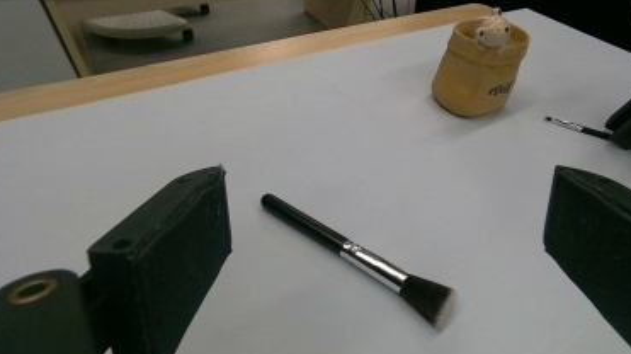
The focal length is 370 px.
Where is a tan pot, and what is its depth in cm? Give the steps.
Pixel: (475, 79)
Edge pixels: (445, 54), (515, 81)
Size in pixels = √((515 - 445)² + (81 - 54)²) = 75 px
Real size ≈ 7.4 cm
Distance = focal length · real size / size in pixels = 370 · 7.4 / 75 = 36.5 cm
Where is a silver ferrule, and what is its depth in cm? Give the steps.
Pixel: (375, 266)
Edge pixels: (344, 245), (401, 283)
Size in pixels = √((401 - 344)² + (283 - 245)²) = 69 px
Real size ≈ 4.3 cm
Distance = focal length · real size / size in pixels = 370 · 4.3 / 69 = 23.1 cm
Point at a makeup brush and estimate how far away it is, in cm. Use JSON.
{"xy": [427, 295], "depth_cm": 21.8}
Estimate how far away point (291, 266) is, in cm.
24.1
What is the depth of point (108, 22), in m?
1.638
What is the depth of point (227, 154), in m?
0.319
